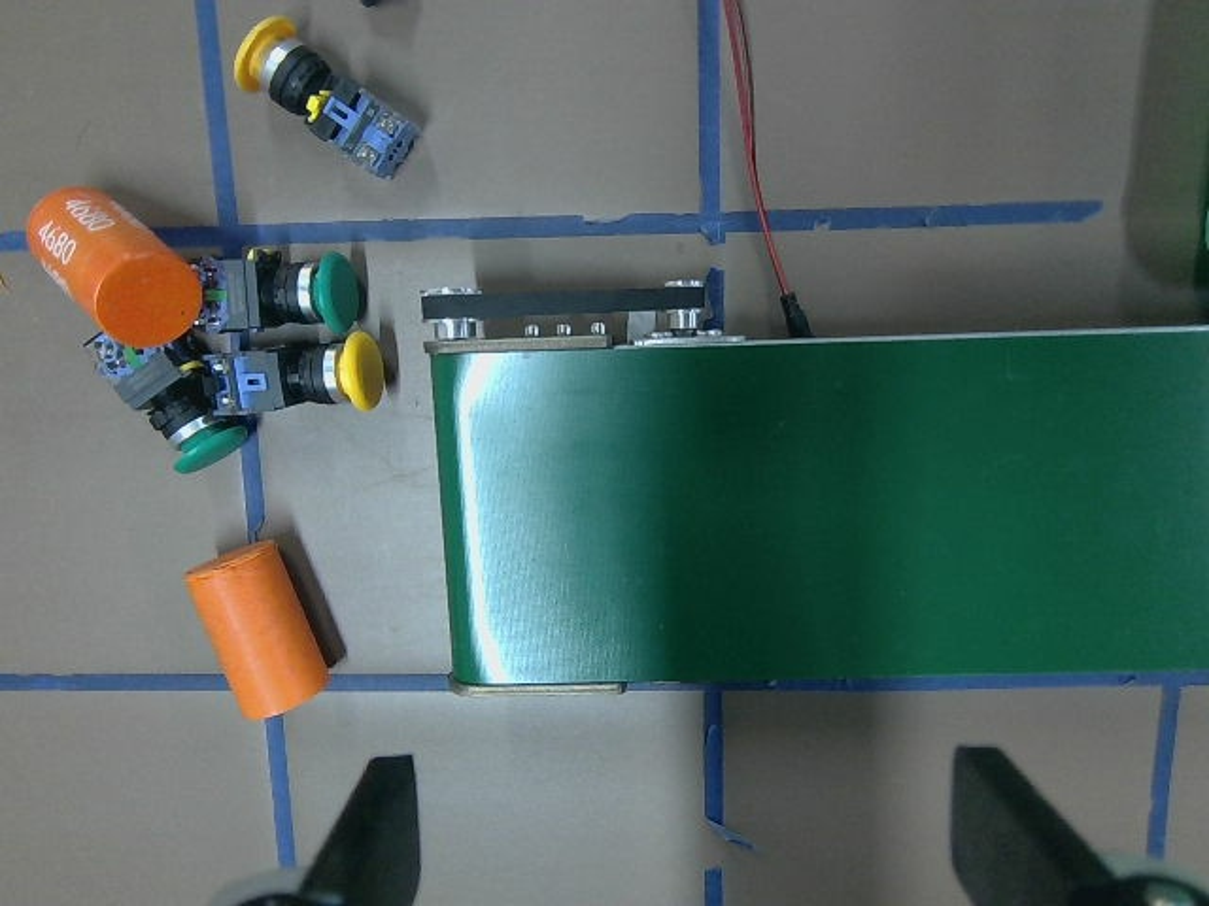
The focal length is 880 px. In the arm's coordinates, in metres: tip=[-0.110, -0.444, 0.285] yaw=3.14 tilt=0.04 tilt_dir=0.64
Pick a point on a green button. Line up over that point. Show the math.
Green button: pixel (333, 284)
Where the gripper would land: (658, 521)
Gap right in the picture ≈ -0.150 m
Gap up in the picture ≈ 0.106 m
Picture right, in the arm's axes = (cos(yaw), sin(yaw)) = (cos(3.14), sin(3.14)) = (-1.000, 0.002)
Picture up, in the arm's axes = (-sin(yaw), cos(yaw)) = (-0.002, -1.000)
Move = gap right × picture right + gap up × picture up = -0.150 × (-1.000, 0.002) + 0.106 × (-0.002, -1.000) = (0.150, -0.106) m
New position = tip + move = (-0.110, -0.444) + (0.150, -0.106) = (0.040, -0.550) m
Length of the move = √(0.150² + (-0.106)²) = 0.184 m
Lined up before moving (within 0.02 m)? 0.184 ≥ 0.02, so no
